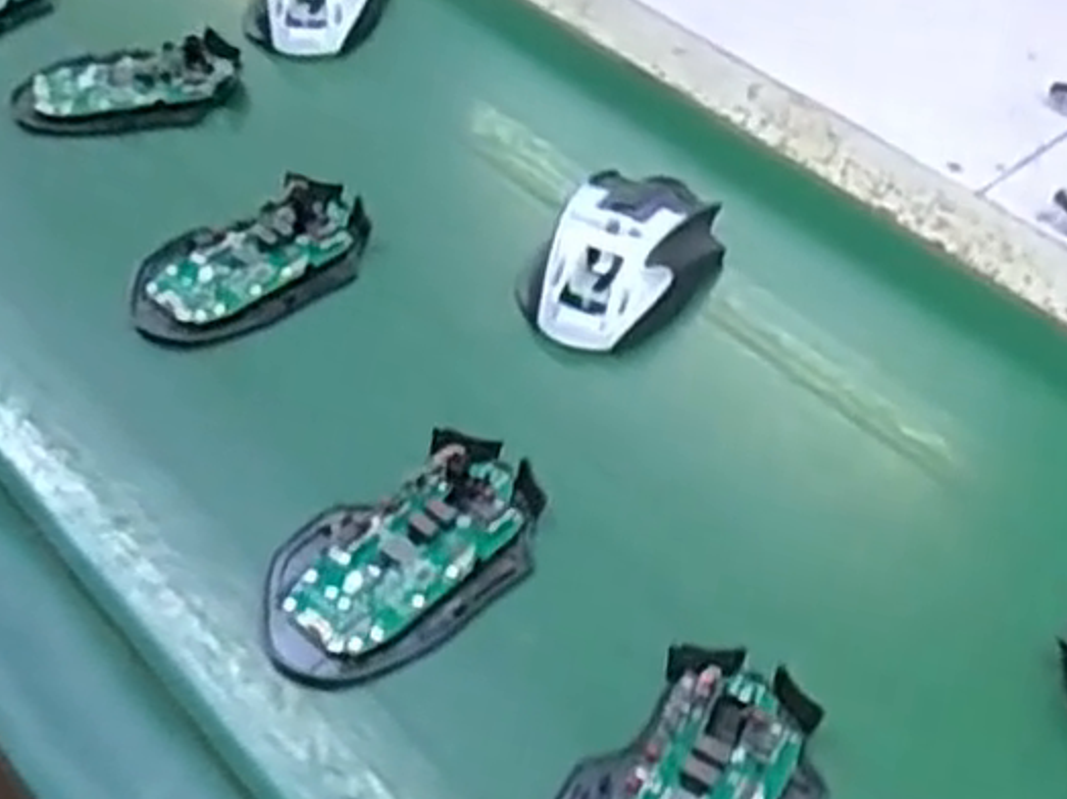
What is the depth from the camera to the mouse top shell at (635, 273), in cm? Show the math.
Opposite edges: (532, 263), (723, 262)
Real size across the line of sight ≈ 8.9 cm
Size in the image = √((723 − 532)² + (263 − 262)²) = 191 px
Focal length ≈ 1330 px
Distance = focal length × real size / size in the image = 1330 × 8.9 / 191 = 62.0 cm
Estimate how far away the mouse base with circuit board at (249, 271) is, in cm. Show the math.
Opposite edges: (136, 327), (364, 206)
Real size across the line of sight ≈ 11.9 cm
Size in the image = √((364 − 136)² + (327 − 206)²) = 258 px
Distance = focal length × real size / size in the image = 1330 × 11.9 / 258 = 61.3 cm
